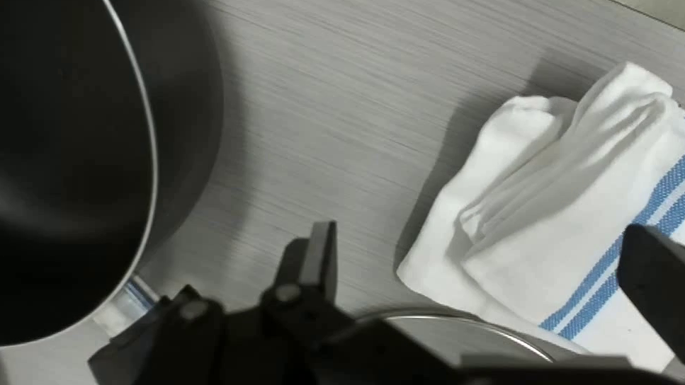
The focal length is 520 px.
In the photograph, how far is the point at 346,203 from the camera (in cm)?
32.6

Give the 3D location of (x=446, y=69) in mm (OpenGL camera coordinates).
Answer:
(57, 68, -281)

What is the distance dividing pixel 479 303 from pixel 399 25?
17.9cm

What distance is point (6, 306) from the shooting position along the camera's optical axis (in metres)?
0.342

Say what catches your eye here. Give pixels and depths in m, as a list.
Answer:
- blue-striped towel [584,225]: 0.271 m
- black pot [66,140]: 0.342 m
- countertop [322,69]: 0.294 m

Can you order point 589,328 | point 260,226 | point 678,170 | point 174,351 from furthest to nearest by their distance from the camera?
point 260,226
point 589,328
point 678,170
point 174,351

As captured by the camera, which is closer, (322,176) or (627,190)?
(627,190)

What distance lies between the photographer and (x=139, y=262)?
245 mm

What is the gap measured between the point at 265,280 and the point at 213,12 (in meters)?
0.175

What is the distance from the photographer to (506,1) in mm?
261

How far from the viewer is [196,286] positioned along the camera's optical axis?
37.3 cm

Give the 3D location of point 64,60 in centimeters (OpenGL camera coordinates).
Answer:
(-16.4, 7.9, -32.0)

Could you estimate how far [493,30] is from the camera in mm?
268

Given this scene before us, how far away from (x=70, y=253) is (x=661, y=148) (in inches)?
14.39

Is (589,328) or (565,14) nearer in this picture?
(565,14)

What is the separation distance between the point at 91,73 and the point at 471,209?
9.43 inches

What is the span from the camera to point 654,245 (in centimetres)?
13.8

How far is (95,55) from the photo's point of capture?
12.39 inches
